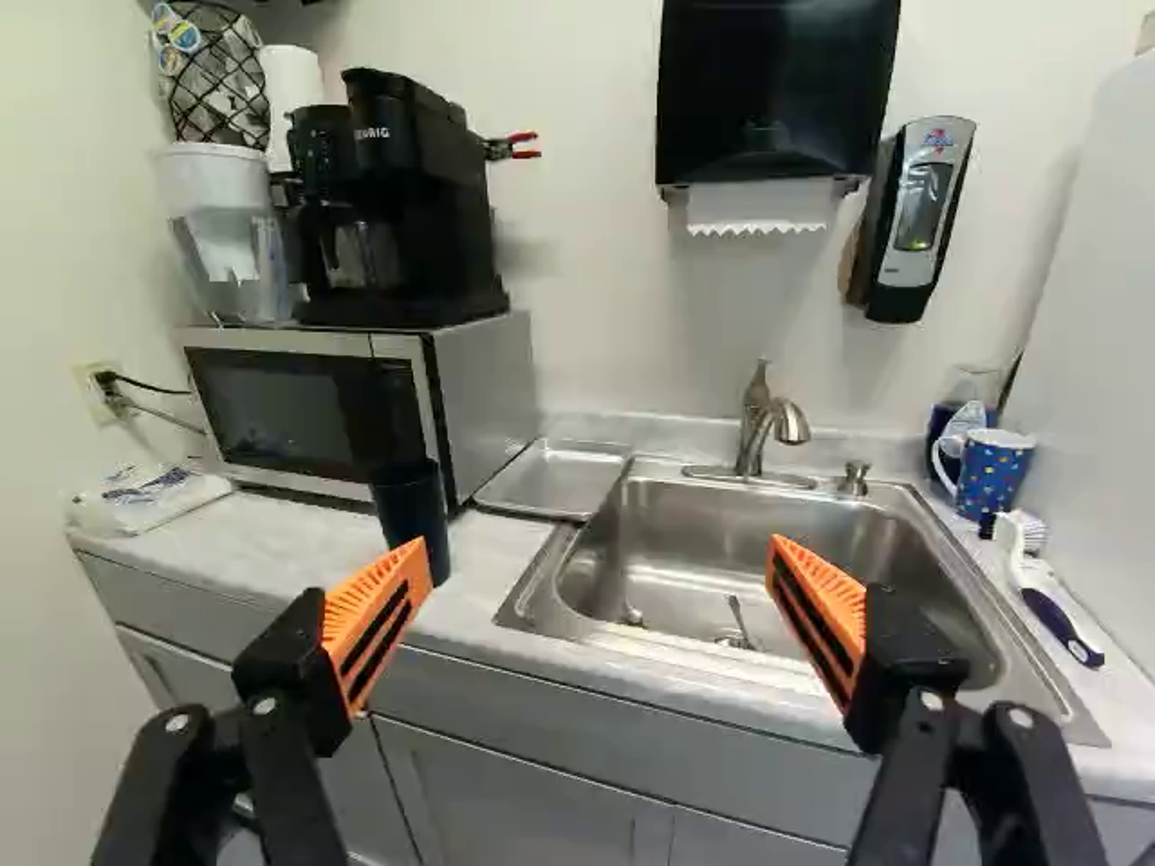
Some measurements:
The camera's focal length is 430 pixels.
> Which border of the frame, right or left, lies furthest from the microwave at [325, 406]?
right
> Moving sideways at a steady speed, the microwave at [325, 406] would exit the picture slowest by heading which way, left or right?
right
> If this photo were placed immediately to the right of another photo, would the blue dotted mug be closer to the join than to this photo's outer edge?
no
> Sweeping your eyes across the image from right to left, which do you reach first, the blue dotted mug or the dark cup?
the blue dotted mug
